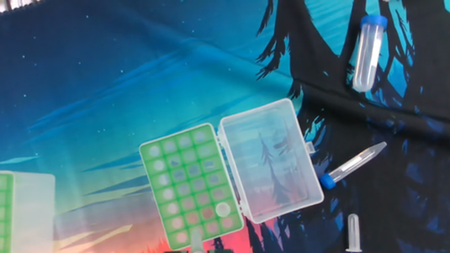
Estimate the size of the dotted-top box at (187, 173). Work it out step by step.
Real size ≈ 12.1 cm
Edges: (175, 134), (207, 238)
Apparent size = √((207 - 175)² + (238 - 134)²) = 109 px
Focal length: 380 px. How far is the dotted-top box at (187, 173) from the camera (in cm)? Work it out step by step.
Distance from the camera = focal length · real size / apparent size = 380 · 12.1 / 109 = 42.2 cm
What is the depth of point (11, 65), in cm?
56.6
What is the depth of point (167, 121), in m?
0.558
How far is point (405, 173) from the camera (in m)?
0.546
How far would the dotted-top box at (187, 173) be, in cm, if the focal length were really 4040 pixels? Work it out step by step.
Distance from the camera = focal length · real size / apparent size = 4040 · 12.1 / 109 = 448.5 cm
